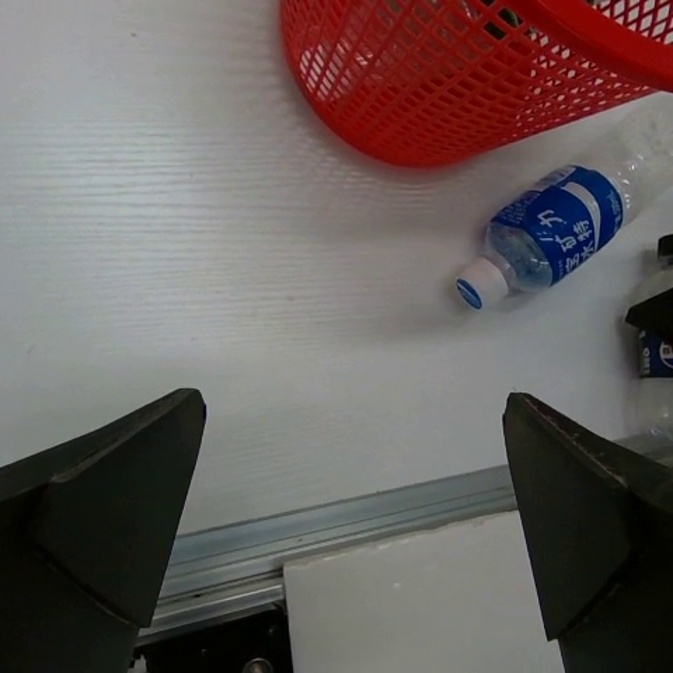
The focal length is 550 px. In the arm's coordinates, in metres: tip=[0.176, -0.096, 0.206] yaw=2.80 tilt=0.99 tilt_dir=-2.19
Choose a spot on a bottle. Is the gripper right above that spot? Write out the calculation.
Bottle: at (551, 230)
Spot straight below the gripper: (240, 383)
Error right in the image ≈ 0.182 m
Error up in the image ≈ 0.095 m
Image right, in the arm's axes = (cos(yaw), sin(yaw)) = (cos(2.80), sin(2.80)) = (-0.942, 0.335)
Image up, in the arm's axes = (-sin(yaw), cos(yaw)) = (-0.335, -0.942)
Move = error right × image right + error up × image up = 0.182 × (-0.942, 0.335) + 0.095 × (-0.335, -0.942) = (-0.203, -0.029) m
New position = tip + move = (0.176, -0.096) + (-0.203, -0.029) = (-0.027, -0.125) m
Distance to move = √((-0.203)² + (-0.029)²) = 0.205 m
Lined up (within 0.02 m)? 0.205 ≥ 0.02, so no
